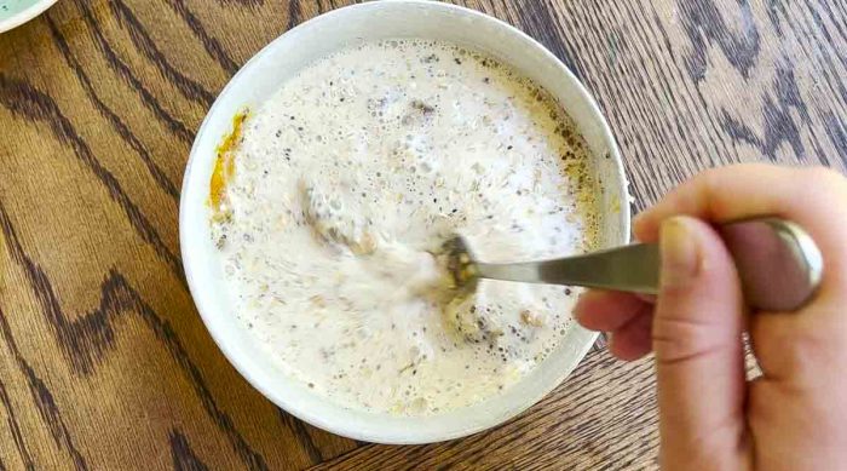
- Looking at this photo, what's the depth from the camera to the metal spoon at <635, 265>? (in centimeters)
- 53.9 cm
